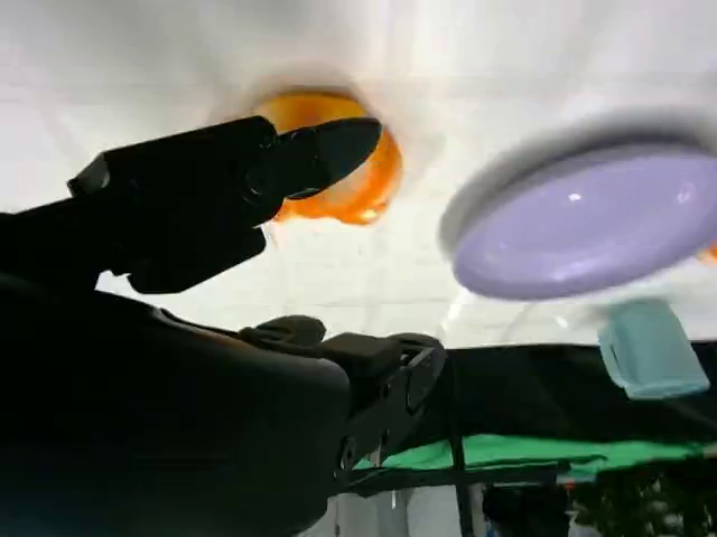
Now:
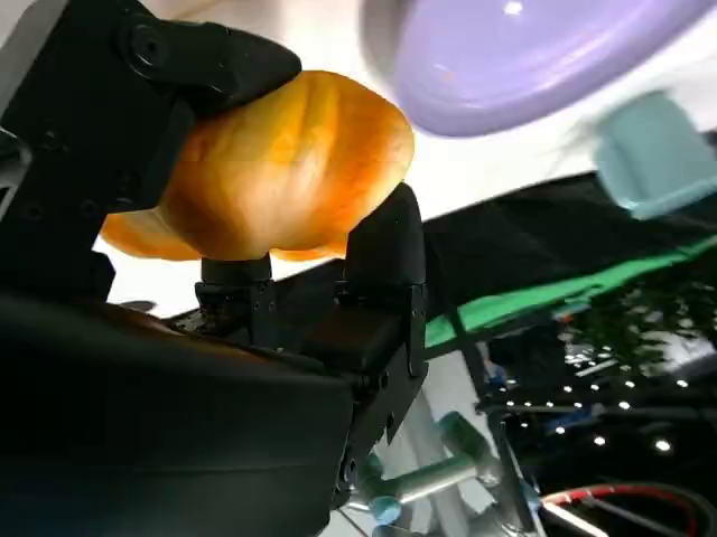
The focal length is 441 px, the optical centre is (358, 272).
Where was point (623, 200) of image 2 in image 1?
[616, 378]
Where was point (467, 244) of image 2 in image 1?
[485, 381]
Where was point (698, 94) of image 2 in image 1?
[695, 309]
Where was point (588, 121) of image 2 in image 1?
[598, 306]
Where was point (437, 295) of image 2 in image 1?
[444, 418]
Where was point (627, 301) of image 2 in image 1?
[646, 492]
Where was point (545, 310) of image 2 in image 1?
[549, 469]
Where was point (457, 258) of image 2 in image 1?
[473, 392]
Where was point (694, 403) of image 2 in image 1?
out of view
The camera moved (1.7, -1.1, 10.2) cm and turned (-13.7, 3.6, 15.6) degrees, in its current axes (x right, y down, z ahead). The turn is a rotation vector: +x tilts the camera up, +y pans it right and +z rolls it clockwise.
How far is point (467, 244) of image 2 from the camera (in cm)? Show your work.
In image 1: (485, 381)
Lens distortion: small
Without the rotation = (485, 381) rotated by (13.7, -3.6, -15.6) degrees = (463, 241)
Disparity in x = 463 - 467 = -4 px, too small to triangulate
Depth by eye ≈ 92.7 cm
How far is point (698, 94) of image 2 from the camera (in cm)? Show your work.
In image 1: (695, 309)
Lens distortion: small
Without the rotation = (695, 309) rotated by (13.7, -3.6, -15.6) degrees = (647, 117)
Disparity in x = 647 - 698 = -51 px
Pixels from centre = 647 - 358 = 289 px
Depth = (focal length * move right - pixels from centre * move ahead) / disparity = (441 * 1.7 - 289 * 10.2) / (-51) = (749.7 - 2947.8) / (-51) = -2198.1 / (-51) = 43.1 cm
